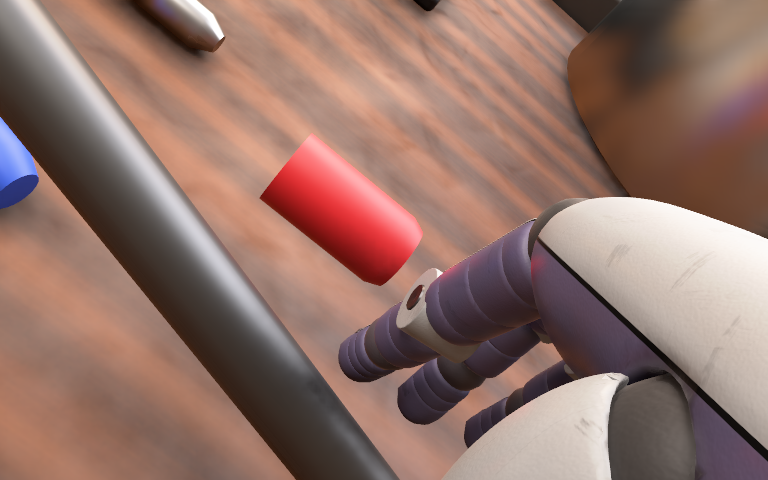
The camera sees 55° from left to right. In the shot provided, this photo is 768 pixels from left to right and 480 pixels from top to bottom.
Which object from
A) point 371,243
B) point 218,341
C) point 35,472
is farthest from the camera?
point 371,243

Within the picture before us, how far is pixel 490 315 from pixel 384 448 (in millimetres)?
141

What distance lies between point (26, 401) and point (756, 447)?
202 millimetres

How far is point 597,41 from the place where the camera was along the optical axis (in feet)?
2.027

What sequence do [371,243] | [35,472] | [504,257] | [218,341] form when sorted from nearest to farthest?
1. [504,257]
2. [218,341]
3. [35,472]
4. [371,243]

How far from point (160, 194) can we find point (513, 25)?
53.3cm

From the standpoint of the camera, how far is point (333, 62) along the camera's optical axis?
1.394ft

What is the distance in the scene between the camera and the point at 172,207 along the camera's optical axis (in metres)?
0.167

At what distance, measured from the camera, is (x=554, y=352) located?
38.4 cm

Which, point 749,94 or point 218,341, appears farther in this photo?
point 749,94

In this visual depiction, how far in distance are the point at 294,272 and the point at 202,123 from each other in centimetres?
8.1

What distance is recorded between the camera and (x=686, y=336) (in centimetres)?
8.1

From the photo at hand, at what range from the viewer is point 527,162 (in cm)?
49.8

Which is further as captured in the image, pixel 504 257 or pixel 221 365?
pixel 221 365

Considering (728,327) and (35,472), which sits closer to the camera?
(728,327)

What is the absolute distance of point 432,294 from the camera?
17.0cm

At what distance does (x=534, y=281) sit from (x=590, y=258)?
0.051 ft

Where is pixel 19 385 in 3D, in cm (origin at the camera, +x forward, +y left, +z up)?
(21.3, 10.6, -4.2)

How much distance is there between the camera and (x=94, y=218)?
0.534ft

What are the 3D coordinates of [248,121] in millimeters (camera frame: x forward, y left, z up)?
(347, 64, 56)

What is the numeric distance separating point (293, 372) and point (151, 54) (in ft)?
0.687

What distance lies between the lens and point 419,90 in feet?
1.532

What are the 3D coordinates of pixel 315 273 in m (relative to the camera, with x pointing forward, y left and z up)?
(0.313, 0.029, -0.014)
